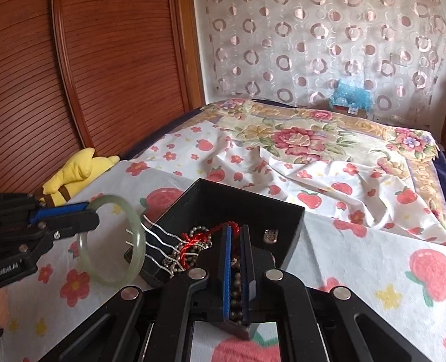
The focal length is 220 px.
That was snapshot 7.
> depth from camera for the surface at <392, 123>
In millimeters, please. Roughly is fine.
about 1401 mm
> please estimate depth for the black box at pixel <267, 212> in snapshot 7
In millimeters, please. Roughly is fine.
about 216 mm
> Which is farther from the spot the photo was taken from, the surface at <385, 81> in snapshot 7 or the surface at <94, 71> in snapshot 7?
the surface at <385, 81> in snapshot 7
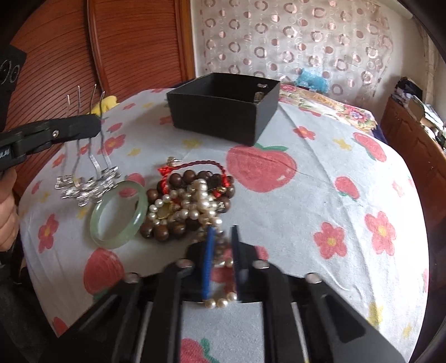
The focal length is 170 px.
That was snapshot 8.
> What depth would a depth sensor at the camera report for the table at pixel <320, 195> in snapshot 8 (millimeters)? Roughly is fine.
about 151 mm
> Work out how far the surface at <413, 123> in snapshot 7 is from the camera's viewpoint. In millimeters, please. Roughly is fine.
about 1286 mm
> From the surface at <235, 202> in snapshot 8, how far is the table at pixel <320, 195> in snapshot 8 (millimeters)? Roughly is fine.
about 87 mm
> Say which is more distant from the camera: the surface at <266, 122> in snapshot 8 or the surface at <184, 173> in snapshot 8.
the surface at <266, 122> in snapshot 8
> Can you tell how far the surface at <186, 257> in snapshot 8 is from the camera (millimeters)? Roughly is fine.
about 84 mm
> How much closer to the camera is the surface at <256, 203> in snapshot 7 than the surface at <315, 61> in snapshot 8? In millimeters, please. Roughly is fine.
1065 mm
